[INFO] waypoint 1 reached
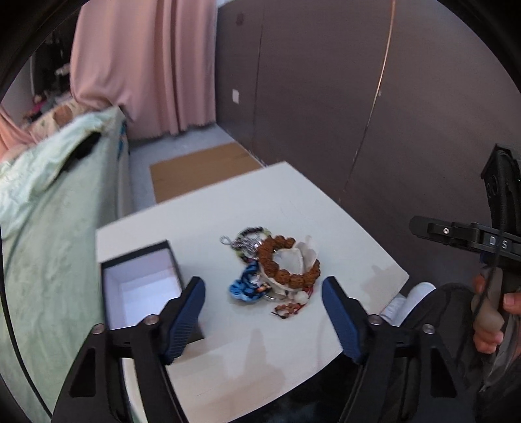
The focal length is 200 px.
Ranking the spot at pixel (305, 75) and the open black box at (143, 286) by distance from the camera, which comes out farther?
The spot at pixel (305, 75)
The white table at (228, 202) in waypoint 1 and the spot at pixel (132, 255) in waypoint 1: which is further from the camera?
The white table at (228, 202) in waypoint 1
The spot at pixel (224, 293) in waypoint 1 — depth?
9.8 inches
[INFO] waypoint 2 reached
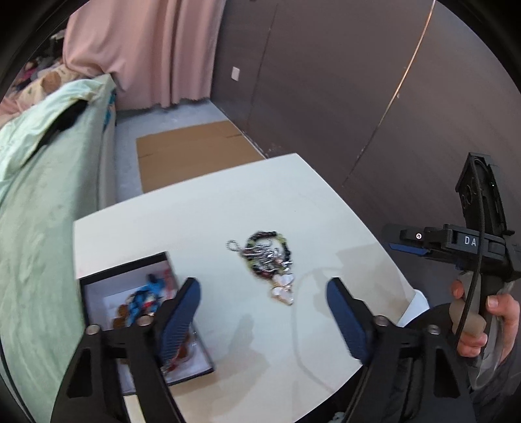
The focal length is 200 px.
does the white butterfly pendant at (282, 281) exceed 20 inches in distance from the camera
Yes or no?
No
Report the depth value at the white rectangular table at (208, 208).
11.1 inches
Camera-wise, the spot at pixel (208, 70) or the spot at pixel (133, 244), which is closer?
The spot at pixel (133, 244)
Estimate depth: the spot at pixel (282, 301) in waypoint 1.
9.7 inches
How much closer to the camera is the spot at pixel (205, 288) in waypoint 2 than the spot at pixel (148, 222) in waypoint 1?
3.9 inches
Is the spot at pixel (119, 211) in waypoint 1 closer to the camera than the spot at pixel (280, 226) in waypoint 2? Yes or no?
No
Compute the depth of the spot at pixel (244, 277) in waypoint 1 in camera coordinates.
9.9 inches
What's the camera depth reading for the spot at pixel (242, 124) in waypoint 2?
47.4 inches
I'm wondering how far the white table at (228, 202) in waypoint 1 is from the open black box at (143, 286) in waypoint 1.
8.2 inches
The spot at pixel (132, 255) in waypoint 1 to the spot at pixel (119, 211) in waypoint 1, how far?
18.9 inches
